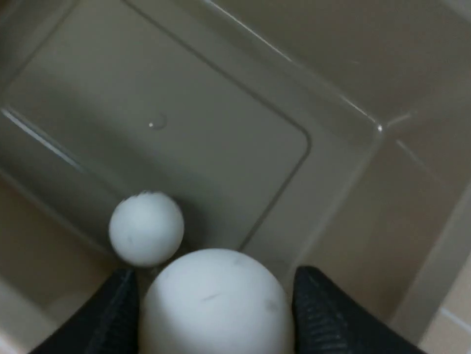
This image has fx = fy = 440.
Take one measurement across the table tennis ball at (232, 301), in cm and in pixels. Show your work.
Physical size ≈ 3.5 cm
Edges: (143, 301), (287, 301)
Size in pixels = 287 - 143 = 144 px
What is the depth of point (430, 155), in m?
0.227
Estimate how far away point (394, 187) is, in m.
0.236
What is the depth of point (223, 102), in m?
0.277
